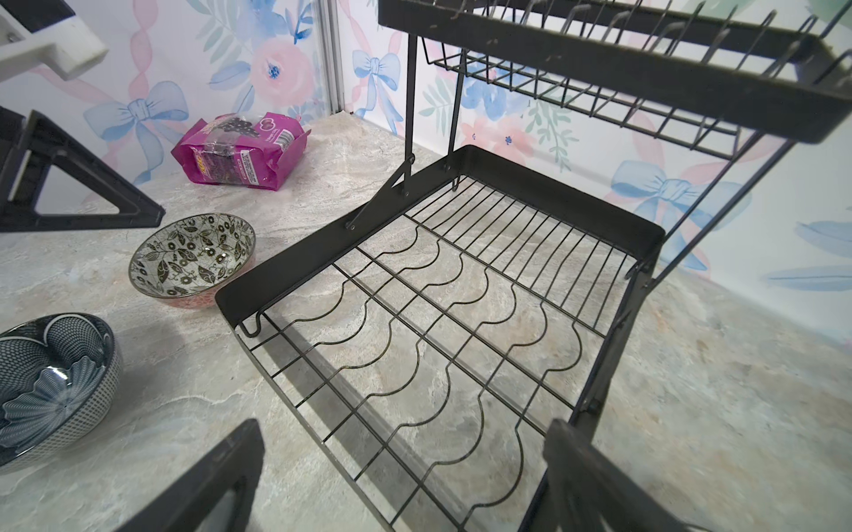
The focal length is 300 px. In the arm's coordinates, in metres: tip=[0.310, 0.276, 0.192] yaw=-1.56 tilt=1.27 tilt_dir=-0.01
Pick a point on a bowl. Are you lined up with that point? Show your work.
Bowl: pixel (60, 359)
Going straight down, the gripper lands at: (395, 529)
Error right in the picture ≈ -0.305 m
Error up in the picture ≈ 0.103 m
Picture right, in the arm's axes = (cos(yaw), sin(yaw)) = (cos(-1.56), sin(-1.56)) = (0.011, -1.000)
Picture up, in the arm's axes = (-sin(yaw), cos(yaw)) = (1.000, 0.011)
Move = error right × picture right + error up × picture up = -0.305 × (0.011, -1.000) + 0.103 × (1.000, 0.011) = (0.100, 0.306) m
New position = tip + move = (0.310, 0.276) + (0.100, 0.306) = (0.410, 0.582) m
Length of the move = √(0.100² + 0.306²) = 0.322 m
Lined up (within 0.02 m)? 0.322 ≥ 0.02, so no
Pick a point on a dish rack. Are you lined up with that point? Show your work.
Dish rack: pixel (439, 314)
Going straight down, the gripper lands at: (395, 529)
Error right in the picture ≈ 0.044 m
Error up in the picture ≈ 0.174 m
Picture right, in the arm's axes = (cos(yaw), sin(yaw)) = (cos(-1.56), sin(-1.56)) = (0.011, -1.000)
Picture up, in the arm's axes = (-sin(yaw), cos(yaw)) = (1.000, 0.011)
Move = error right × picture right + error up × picture up = 0.044 × (0.011, -1.000) + 0.174 × (1.000, 0.011) = (0.174, -0.042) m
New position = tip + move = (0.310, 0.276) + (0.174, -0.042) = (0.484, 0.234) m
Length of the move = √(0.174² + (-0.042)²) = 0.179 m
Lined up (within 0.02 m)? 0.179 ≥ 0.02, so no
